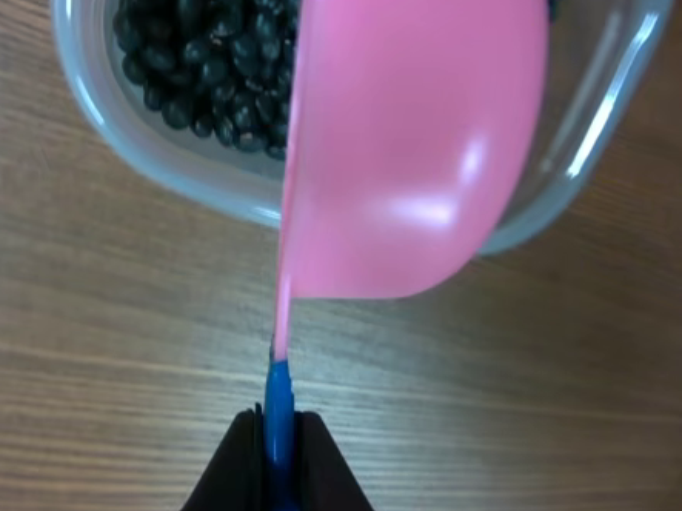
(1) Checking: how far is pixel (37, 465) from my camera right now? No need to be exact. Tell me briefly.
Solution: From the lens, pixel (37, 465) is about 22 centimeters away.
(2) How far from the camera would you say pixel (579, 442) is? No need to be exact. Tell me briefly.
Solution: The depth of pixel (579, 442) is 38 centimeters.
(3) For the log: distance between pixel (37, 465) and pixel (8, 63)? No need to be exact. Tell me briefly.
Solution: Between pixel (37, 465) and pixel (8, 63), the distance is 18 centimeters.
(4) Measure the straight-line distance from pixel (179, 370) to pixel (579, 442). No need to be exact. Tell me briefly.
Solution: Straight-line distance, pixel (179, 370) to pixel (579, 442): 30 centimeters.
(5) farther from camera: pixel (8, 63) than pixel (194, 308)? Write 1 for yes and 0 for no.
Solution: 0
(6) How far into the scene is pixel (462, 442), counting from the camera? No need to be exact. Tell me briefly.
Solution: The scene depth at pixel (462, 442) is 33 centimeters.
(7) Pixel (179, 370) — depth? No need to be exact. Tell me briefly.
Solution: Looking through the camera, pixel (179, 370) is about 23 centimeters away.
